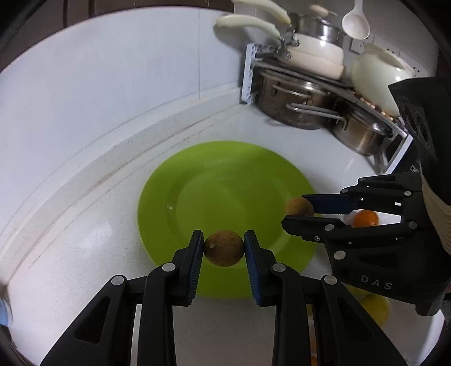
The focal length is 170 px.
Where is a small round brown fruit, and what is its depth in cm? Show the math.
Position in the image: (224, 247)
Opposite edges: (210, 262), (238, 234)
Apparent size = sqrt((238 - 210)^2 + (262 - 234)^2) = 40 px
Physical size: about 2.6 cm
Depth = focal length * physical size / apparent size = 170 * 2.6 / 40 = 11.1 cm
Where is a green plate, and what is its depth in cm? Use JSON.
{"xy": [210, 187], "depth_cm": 22.7}
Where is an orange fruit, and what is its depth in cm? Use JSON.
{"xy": [367, 218], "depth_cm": 17.1}
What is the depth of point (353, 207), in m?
0.12
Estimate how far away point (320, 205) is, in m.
0.14
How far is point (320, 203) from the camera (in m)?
0.14
